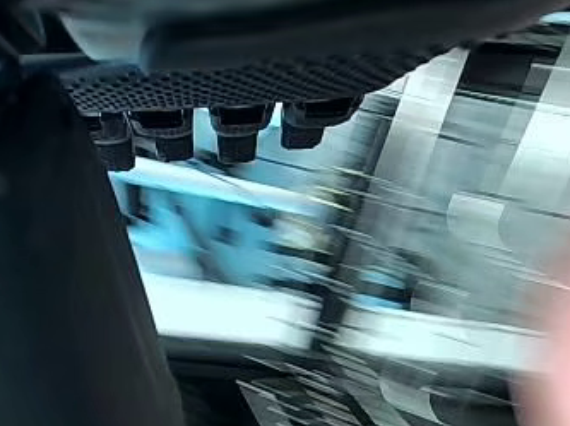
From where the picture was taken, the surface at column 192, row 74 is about 7.3 cm away.
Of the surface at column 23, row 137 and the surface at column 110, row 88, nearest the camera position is the surface at column 23, row 137.
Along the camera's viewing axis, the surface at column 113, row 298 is 6.5 cm out.
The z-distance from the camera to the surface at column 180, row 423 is 8.5 cm.
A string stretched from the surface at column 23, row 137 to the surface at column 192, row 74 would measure 2.8 cm.
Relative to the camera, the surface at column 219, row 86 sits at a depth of 8.1 cm.
